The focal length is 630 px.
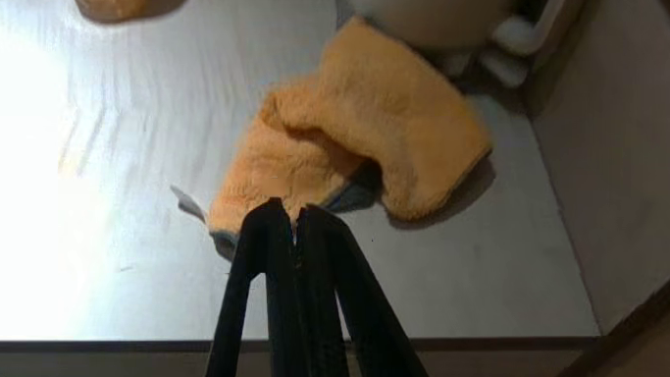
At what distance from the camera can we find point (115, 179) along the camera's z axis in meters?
0.45

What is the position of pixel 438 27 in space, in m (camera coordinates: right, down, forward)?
(0.073, -0.115, 0.486)

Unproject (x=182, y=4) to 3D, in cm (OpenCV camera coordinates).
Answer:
(-13.8, -16.4, 57.0)

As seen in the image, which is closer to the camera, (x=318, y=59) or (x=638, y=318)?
(x=638, y=318)

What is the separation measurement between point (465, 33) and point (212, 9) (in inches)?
8.82

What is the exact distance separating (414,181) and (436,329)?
0.10m

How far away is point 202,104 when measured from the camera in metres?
0.50

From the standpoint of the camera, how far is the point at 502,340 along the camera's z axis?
0.41m

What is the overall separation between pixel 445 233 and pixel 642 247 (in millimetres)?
118

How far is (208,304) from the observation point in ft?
1.29

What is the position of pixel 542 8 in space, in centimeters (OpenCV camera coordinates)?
(14.3, -12.4, 47.8)

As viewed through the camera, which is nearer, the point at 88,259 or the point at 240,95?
the point at 88,259

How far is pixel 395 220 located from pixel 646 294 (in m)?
0.16

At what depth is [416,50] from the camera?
0.50 m

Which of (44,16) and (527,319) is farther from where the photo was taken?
(44,16)

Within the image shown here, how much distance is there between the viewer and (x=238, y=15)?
56.9 cm

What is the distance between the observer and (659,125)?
371mm

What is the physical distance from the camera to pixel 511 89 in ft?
1.75

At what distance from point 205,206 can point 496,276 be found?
203 mm

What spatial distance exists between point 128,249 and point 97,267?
0.02 meters

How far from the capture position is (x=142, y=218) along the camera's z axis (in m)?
0.43
